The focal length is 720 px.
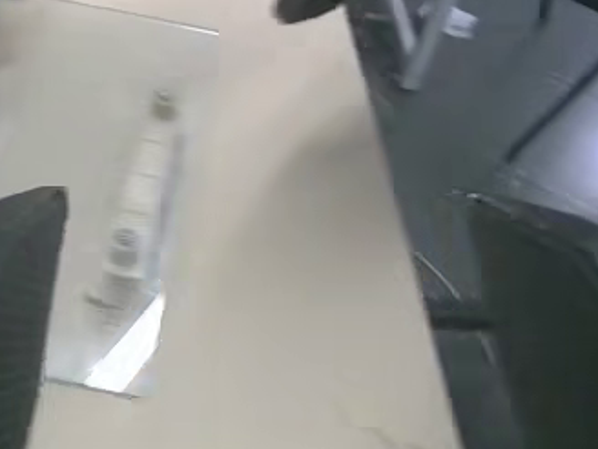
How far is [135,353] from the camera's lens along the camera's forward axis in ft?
0.964

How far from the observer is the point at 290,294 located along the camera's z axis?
33.4 centimetres

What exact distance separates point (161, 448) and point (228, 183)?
0.469ft

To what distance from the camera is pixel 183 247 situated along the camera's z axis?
335 mm

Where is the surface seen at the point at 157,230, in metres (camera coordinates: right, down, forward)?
(-0.067, 0.003, 0.337)

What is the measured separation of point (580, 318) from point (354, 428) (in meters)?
0.234

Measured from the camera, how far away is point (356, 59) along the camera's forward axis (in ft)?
1.528

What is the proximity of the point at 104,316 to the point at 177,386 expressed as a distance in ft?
0.141

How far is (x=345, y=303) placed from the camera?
0.339m

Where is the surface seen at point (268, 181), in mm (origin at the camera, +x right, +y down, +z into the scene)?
(-16, -23, 377)

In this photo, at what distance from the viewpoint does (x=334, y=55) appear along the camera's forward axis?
0.462 m

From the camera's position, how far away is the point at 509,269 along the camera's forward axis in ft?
0.304

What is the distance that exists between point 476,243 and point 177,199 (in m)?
0.265

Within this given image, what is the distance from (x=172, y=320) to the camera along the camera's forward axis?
308 mm

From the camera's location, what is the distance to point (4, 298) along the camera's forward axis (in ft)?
0.232

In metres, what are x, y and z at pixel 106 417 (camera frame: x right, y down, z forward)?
(-0.074, 0.074, 0.275)

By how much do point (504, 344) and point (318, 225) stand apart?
273 mm

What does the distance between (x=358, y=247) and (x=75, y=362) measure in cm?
14.8
